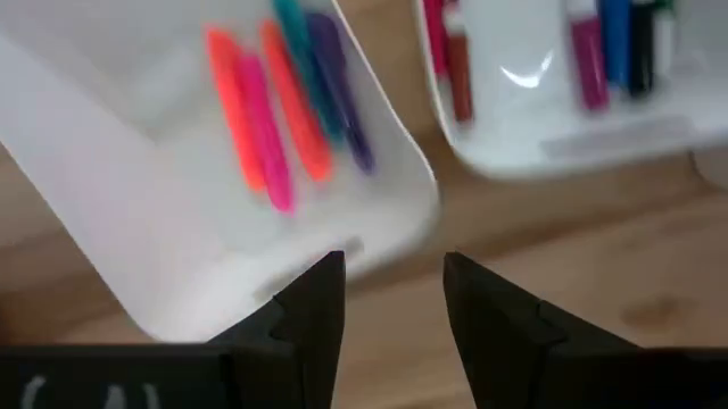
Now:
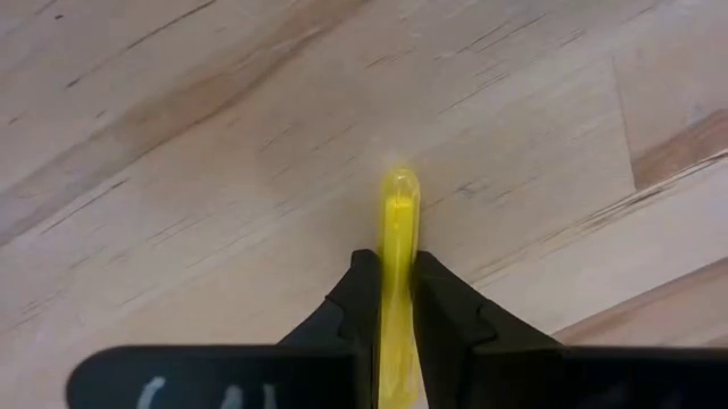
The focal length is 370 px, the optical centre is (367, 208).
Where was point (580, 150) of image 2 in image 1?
out of view
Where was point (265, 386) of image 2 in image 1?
on the gripper
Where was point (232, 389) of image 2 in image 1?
on the gripper
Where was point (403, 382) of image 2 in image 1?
out of view
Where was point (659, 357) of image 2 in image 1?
on the gripper
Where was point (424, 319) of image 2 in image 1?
on the gripper
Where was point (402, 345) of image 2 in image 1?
out of view
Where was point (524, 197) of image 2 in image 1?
out of view
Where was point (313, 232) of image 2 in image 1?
out of view
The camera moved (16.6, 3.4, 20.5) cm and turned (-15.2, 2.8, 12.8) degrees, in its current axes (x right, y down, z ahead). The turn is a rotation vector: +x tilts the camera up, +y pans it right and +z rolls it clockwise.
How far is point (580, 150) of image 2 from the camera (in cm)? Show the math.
Same point in image 1: out of view, so can't triangulate
Depth ≈ 8.0 cm
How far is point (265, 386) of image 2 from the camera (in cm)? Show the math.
Same point in image 1: it moves with the camera, so can't triangulate
Depth ≈ 3.5 cm
